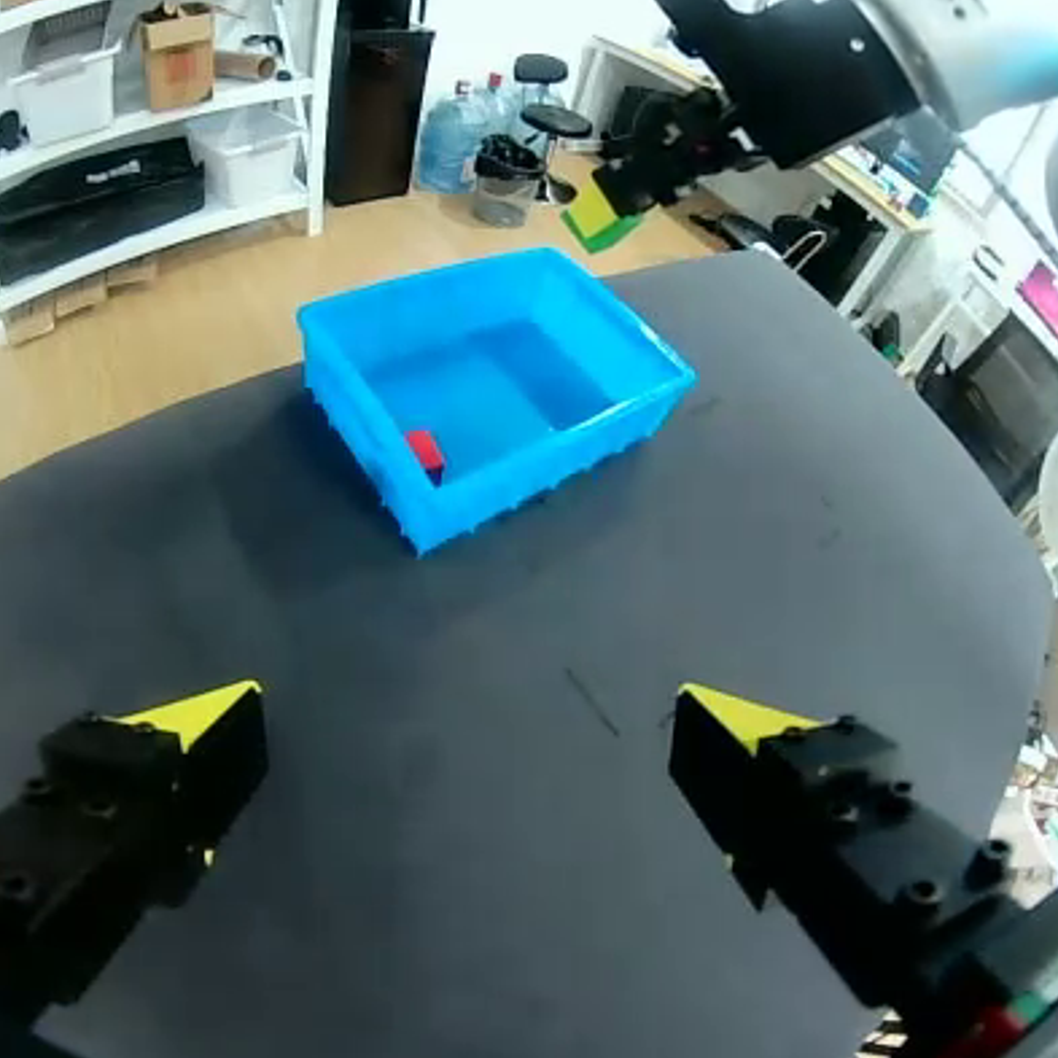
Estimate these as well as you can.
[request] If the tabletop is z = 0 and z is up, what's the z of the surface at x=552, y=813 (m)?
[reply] 0.000 m
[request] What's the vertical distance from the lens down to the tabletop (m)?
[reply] 0.298 m
